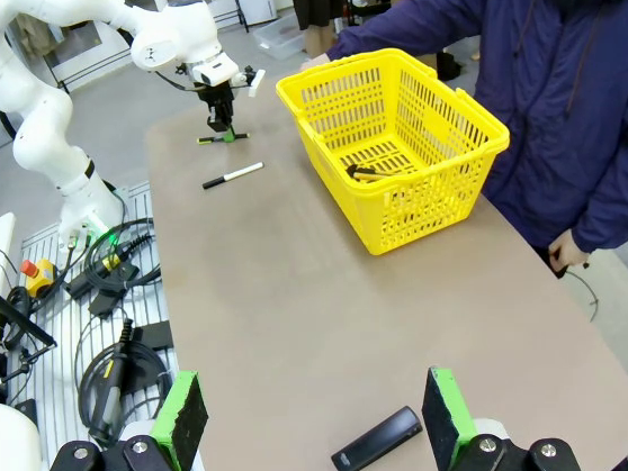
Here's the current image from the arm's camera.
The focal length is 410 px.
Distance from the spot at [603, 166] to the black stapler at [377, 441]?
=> Approximately 22.5 inches.
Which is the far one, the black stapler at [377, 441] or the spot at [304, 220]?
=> The spot at [304, 220].
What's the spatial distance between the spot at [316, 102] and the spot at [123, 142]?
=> Approximately 100.0 inches.
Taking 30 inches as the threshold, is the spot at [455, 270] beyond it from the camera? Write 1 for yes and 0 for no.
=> 0
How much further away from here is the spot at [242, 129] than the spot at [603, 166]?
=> Approximately 15.7 inches.
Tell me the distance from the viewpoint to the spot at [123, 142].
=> Approximately 110.0 inches.
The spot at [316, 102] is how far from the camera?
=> Approximately 29.5 inches.
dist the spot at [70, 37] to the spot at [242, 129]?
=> Approximately 149.3 inches.
